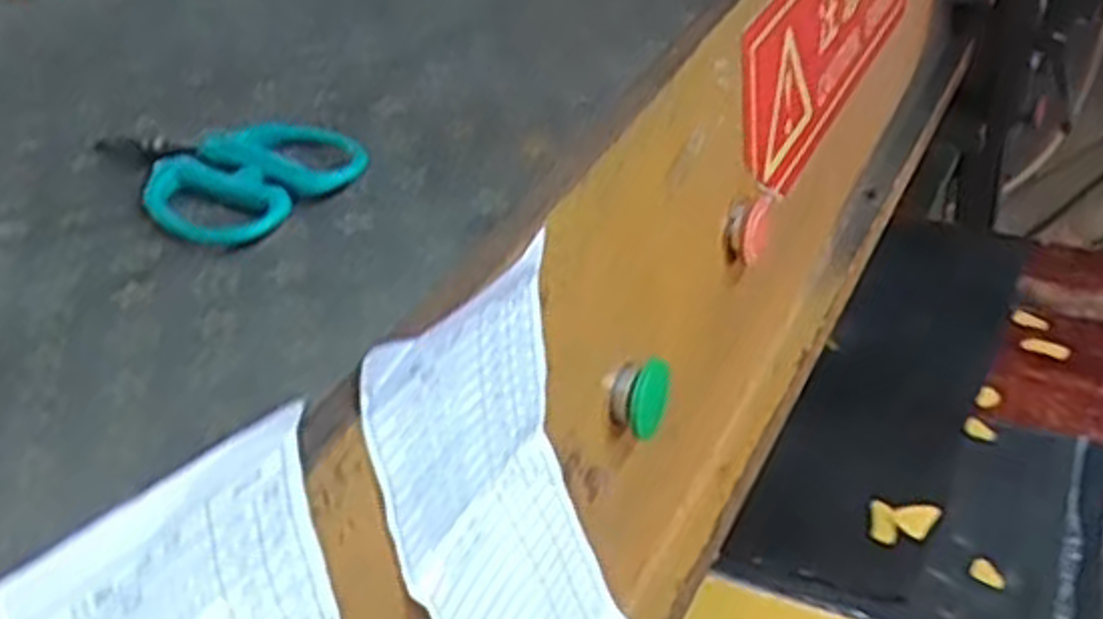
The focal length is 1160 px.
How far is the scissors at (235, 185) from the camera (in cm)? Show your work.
Edge pixels: (96, 144), (368, 164)
Physical span parallel to the image plane: about 12.0 cm
Span in the image = sqrt((368 - 96)^2 + (164 - 144)^2) = 273 px
Depth = focal length * physical span / span in the image = 1160 * 12.0 / 273 = 51.0 cm
